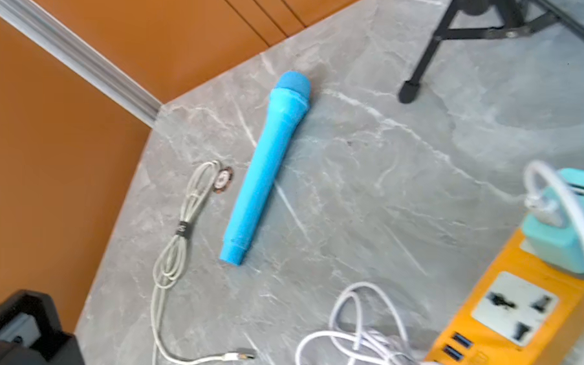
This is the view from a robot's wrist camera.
Along the viewing direction, how far away is point (286,142)? -> 54.7 cm
How far is point (543,246) from me, looking through this camera? -> 26.6 cm
From the camera, how far is point (249,50)? -> 77.0 cm
Pick the nearer of point (240,47) and point (185,316). -> point (185,316)
What's the depth to point (226,164)? -> 64.6 cm
What is the depth value of point (83,182)? -> 80.9 cm
Calculate the distance from point (226,164) to point (83,182). -> 35.7 cm
How far is point (286,142) from point (249,50)? -> 28.5 cm
